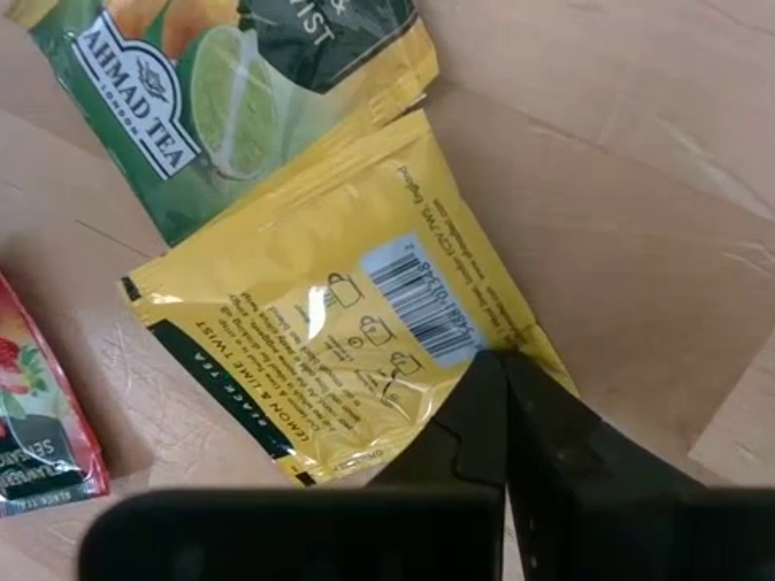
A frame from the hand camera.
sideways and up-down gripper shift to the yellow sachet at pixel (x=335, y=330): left by 3.5 cm, up by 1.1 cm
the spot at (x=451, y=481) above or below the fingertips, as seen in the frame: below
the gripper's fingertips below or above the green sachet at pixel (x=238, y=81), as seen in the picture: below
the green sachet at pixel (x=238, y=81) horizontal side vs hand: left
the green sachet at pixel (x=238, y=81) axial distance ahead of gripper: 1.3 cm
